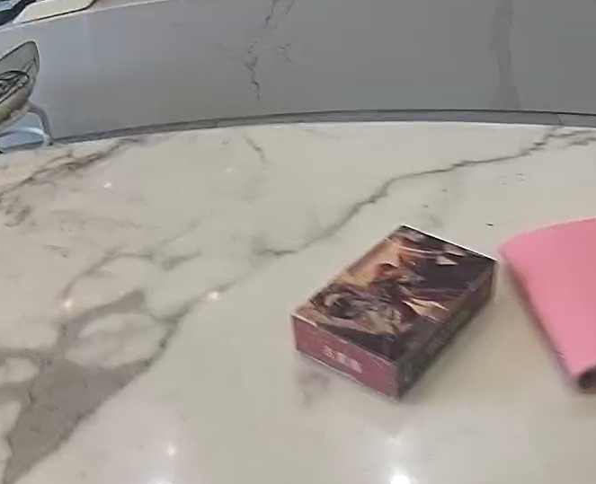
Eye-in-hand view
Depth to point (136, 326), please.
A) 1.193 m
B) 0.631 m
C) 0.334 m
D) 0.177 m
C)
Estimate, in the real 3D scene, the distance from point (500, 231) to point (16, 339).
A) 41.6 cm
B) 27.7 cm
B)
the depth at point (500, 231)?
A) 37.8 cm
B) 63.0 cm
A)
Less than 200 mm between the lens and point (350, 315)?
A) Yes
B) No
B)
